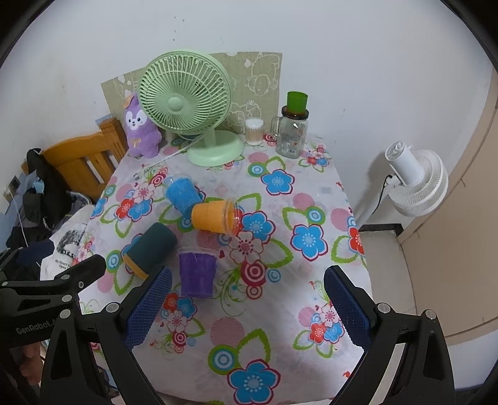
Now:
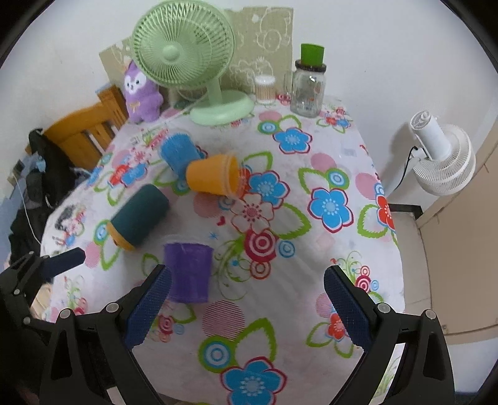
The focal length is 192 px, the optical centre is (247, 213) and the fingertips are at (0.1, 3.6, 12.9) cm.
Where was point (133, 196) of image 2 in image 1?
[145, 232]
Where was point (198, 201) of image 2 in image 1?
[201, 237]
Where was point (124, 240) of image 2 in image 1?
[141, 270]
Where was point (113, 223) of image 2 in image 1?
[130, 256]
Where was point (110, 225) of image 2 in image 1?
[127, 258]
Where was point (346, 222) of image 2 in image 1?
[322, 252]
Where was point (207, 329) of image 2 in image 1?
[214, 340]
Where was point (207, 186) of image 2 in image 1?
[210, 226]
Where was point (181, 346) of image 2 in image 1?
[194, 355]
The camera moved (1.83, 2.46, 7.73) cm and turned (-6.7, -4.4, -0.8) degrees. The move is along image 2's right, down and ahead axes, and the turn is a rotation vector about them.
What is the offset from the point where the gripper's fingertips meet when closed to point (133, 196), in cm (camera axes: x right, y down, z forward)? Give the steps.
Same point in image 1: (145, 232)
Lens distortion: too large to triangulate
Depth by eye ≈ 28.5 cm
Right of the camera ≈ -19.4 cm
Down from the camera ≈ -2.9 cm
From the fingertips = (right, down, depth) − fingertips = (-19.4, -2.9, 28.5) − (0.1, 3.6, 12.9) = (-19.5, -6.5, 15.6) cm
Between the fingers? no
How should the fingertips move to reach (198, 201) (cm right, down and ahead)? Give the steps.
Same point in image 1: (201, 237)
Lens distortion: small
Without the rotation = (201, 237) rotated by (6.7, 4.4, 0.8) degrees = (216, 214)
Disparity in x = 216 − 198 = 18 px
Pixels from centre = 216 − 247 = -31 px
Depth = (focal length × move right − pixels from centre × move ahead) ÷ disparity = (192 × 1.83 − (-31) × 7.73) ÷ 18 = (351.36 − (-239.63)) ÷ 18 = 590.99 ÷ 18 = 32.8 cm
Right of the camera = (x − centre x) × depth ÷ focal length = (198 − 247) × 32.8 ÷ 192 = -8.4 cm
Down from the camera = (y − centre y) × depth ÷ focal length = (201 − 213) × 32.8 ÷ 192 = -2.0 cm
From the fingertips = (right, down, depth) − fingertips = (-8.4, -2.0, 32.8) − (0.1, 3.6, 12.9) = (-8.5, -5.6, 19.9) cm
Between the fingers? no
